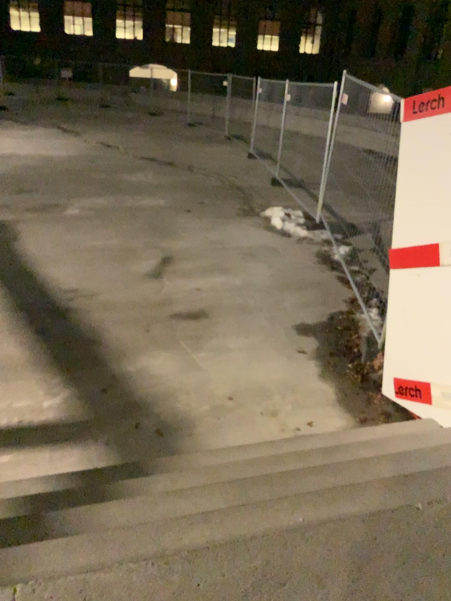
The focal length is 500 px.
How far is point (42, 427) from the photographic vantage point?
10.7ft

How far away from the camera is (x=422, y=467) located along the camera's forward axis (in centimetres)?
229

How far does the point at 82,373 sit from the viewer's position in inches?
150

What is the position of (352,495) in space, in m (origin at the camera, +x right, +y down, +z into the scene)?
(0.51, 0.81, 2.02)

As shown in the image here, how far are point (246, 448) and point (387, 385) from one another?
50.0 inches

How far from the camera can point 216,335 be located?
447cm

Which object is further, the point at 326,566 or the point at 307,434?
the point at 307,434

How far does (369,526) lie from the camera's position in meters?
1.72

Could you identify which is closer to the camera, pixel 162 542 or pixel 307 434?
pixel 162 542

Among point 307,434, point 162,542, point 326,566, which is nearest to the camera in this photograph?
point 326,566

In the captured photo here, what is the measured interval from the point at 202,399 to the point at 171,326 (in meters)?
1.07

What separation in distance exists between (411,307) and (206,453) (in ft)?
5.63

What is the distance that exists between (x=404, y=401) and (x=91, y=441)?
2.13 m

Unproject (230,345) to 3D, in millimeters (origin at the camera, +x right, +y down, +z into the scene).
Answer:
(48, 441, 4344)

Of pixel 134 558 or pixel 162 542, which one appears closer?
pixel 134 558

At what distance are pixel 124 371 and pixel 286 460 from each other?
1.68 metres

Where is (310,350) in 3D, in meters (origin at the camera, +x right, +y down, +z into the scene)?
(0.74, 0.48, 4.34)

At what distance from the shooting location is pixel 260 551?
1602 millimetres

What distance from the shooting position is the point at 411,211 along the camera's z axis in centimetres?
341

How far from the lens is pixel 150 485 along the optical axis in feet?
7.86

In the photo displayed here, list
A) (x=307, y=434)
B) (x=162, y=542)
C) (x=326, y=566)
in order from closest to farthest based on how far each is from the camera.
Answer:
(x=326, y=566) → (x=162, y=542) → (x=307, y=434)

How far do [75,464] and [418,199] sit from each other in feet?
8.85

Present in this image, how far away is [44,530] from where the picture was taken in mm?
1951
